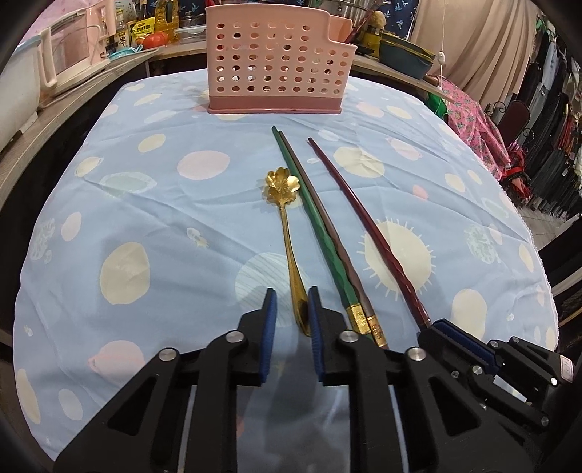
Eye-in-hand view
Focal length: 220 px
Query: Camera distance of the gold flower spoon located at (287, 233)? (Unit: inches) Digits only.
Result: 6.0
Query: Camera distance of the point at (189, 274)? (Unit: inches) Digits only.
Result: 5.0
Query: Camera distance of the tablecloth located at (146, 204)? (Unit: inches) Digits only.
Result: 5.9
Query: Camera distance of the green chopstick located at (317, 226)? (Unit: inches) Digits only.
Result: 6.2
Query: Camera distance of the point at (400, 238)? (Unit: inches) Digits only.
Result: 6.5
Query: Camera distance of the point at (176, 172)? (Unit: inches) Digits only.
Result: 6.8
